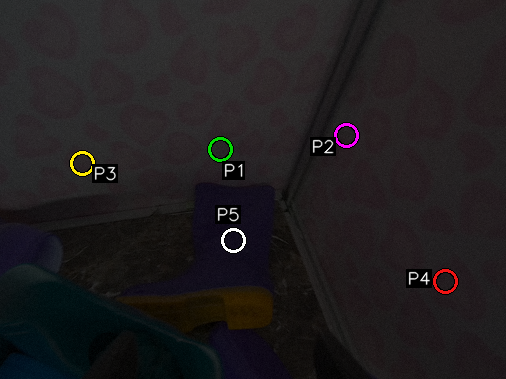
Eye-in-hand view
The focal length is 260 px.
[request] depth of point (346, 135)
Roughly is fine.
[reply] 459 mm
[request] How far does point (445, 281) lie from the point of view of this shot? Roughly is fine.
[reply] 334 mm
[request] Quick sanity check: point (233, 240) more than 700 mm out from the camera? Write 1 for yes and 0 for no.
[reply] 0
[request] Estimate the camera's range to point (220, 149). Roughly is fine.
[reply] 492 mm
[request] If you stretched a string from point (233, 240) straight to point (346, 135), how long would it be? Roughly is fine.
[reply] 252 mm
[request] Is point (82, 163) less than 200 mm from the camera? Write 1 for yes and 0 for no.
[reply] 0
